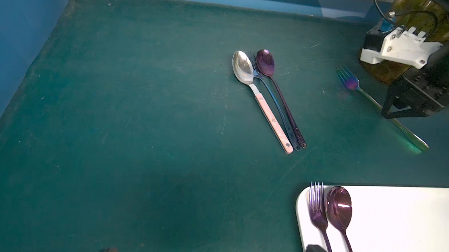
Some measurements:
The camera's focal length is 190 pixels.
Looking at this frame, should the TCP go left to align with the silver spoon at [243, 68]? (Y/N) N.
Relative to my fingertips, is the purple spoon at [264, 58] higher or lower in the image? Higher.
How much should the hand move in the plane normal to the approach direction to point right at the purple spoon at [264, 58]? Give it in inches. Right: 4.0 inches and up: 1.8 inches.
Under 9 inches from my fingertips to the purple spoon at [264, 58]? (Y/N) N.
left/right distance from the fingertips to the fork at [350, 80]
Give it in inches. Right: 11.0 inches.
